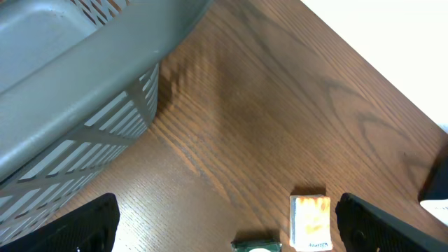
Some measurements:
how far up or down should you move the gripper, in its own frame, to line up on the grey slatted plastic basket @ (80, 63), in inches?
2.2 inches up

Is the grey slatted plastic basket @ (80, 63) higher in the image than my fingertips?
yes

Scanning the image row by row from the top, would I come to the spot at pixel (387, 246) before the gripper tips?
no

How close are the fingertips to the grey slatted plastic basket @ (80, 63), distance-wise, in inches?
3.1 inches

